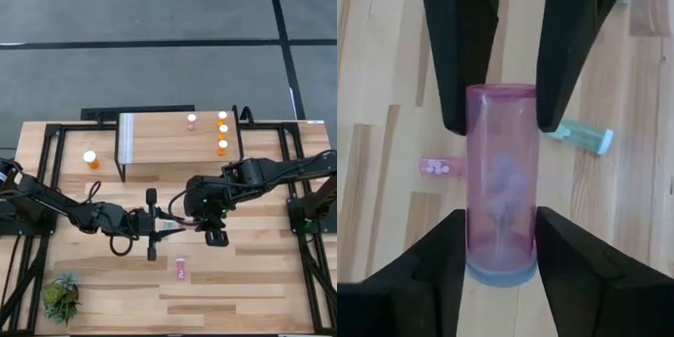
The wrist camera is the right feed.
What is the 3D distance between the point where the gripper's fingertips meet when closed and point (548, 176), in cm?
22.5

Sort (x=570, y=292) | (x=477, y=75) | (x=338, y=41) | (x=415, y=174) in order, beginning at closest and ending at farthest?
1. (x=570, y=292)
2. (x=477, y=75)
3. (x=415, y=174)
4. (x=338, y=41)

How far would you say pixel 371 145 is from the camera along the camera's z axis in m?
0.353

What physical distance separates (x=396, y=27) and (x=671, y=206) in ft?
1.213

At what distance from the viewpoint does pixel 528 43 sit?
34.7cm

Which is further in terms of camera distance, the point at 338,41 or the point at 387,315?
the point at 338,41

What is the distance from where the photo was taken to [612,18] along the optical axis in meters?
0.341

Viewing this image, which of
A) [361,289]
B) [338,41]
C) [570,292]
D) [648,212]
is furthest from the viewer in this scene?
[338,41]

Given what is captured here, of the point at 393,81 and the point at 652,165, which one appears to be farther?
the point at 393,81

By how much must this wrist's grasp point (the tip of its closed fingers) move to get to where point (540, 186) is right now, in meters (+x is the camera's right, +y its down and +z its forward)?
(0.038, 0.000, 0.220)

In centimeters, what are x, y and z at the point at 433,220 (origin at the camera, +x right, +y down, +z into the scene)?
(-8.2, 5.9, 33.6)

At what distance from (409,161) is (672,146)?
0.915ft

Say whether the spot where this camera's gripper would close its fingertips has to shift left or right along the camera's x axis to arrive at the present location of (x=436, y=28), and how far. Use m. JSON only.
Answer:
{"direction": "left", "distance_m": 0.019}

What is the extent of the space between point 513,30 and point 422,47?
0.361 feet

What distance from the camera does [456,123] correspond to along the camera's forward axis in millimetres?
92

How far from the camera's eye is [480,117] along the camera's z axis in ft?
0.286

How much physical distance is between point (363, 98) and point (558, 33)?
1.125 feet

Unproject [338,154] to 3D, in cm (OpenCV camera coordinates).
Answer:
(-20.8, -1.7, 35.6)

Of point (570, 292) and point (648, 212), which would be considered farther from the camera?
point (648, 212)

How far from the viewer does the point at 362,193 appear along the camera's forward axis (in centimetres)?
34.7

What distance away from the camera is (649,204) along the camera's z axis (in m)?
0.318

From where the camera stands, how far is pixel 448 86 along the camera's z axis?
0.297 feet

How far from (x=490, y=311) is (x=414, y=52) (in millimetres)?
310

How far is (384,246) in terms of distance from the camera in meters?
0.338

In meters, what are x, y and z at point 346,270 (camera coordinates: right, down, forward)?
(-0.189, 0.122, 0.339)

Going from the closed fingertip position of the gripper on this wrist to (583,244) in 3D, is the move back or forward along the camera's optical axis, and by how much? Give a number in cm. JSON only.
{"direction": "back", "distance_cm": 3.1}

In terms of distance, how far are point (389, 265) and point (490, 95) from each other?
0.051 m
